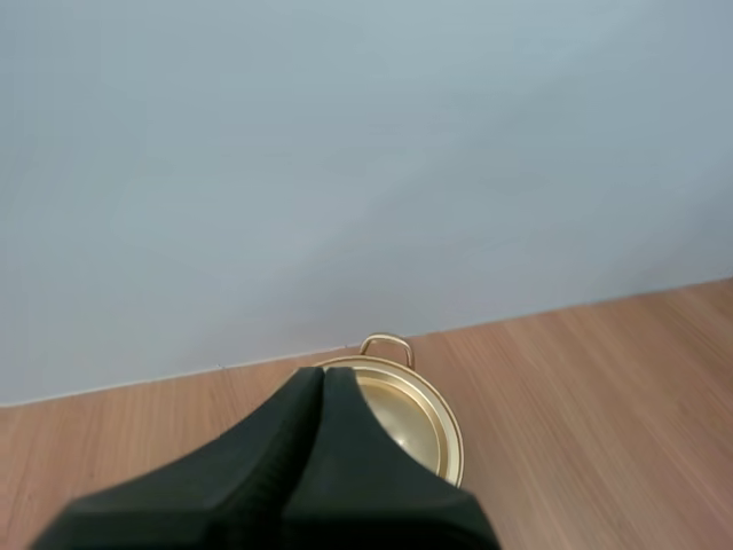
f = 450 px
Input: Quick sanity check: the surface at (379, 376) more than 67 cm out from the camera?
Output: no
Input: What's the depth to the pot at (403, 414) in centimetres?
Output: approximately 38.7 cm
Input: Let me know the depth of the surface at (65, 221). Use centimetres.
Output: approximately 32.7 cm
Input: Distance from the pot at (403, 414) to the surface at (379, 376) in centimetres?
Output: approximately 4.3 cm
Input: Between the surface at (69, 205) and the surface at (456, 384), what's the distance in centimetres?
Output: approximately 40.1 cm
